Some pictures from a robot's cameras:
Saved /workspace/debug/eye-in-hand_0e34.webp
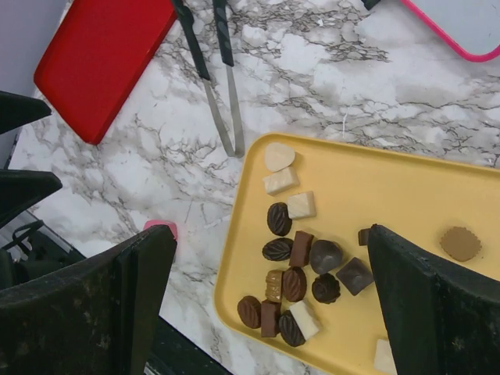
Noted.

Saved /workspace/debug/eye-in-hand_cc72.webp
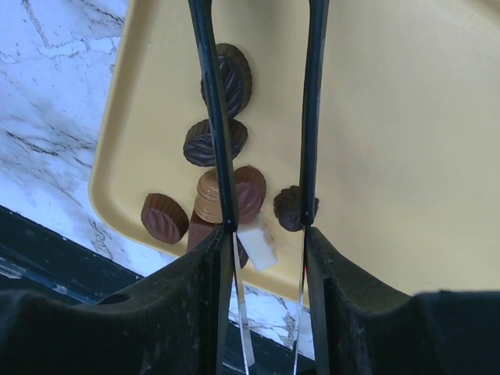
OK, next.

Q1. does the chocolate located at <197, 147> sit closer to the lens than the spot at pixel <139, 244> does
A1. yes

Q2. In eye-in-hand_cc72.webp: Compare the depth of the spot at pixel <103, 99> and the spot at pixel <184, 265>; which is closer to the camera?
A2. spot at pixel <184, 265>

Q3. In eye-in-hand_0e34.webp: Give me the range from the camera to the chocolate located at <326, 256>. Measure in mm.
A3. 317

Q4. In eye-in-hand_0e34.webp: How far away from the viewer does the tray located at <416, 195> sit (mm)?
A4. 302

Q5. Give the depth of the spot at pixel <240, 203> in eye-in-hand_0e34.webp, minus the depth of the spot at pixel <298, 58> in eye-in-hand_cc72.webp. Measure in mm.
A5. 223

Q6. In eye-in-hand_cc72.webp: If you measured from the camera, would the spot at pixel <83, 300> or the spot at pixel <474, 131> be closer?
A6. spot at pixel <474, 131>

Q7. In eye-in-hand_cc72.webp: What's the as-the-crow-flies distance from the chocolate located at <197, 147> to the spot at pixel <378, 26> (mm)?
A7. 107

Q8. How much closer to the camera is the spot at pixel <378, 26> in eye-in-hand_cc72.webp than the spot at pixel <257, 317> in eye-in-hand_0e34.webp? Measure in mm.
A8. 203

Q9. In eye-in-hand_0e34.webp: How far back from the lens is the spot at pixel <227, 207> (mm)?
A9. 404

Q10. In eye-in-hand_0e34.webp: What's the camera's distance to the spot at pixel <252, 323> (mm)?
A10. 355

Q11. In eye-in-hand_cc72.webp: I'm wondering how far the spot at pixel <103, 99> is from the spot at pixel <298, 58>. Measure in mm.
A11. 110

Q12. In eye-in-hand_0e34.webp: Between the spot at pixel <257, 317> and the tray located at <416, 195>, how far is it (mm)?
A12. 202

